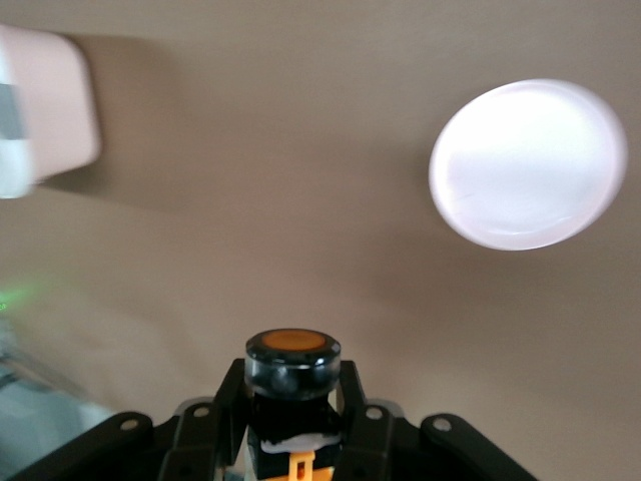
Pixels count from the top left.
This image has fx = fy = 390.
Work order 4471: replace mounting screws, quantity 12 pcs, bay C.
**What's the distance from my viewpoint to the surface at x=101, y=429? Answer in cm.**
10.9 cm or so.

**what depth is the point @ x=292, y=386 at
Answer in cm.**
Approximately 12.3 cm.

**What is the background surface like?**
A plain brownish-beige surface

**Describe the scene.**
A black gripper with a round, dark cap with an orange top is at the bottom, against a plain brownish surface. A bright white oval disc is at the upper right, and a pale pinkish-white rounded object is at the upper left. There is a faint green glow at the left edge.

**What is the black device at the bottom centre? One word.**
Gripper

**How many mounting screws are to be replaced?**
The work order calls for 12 pcs.

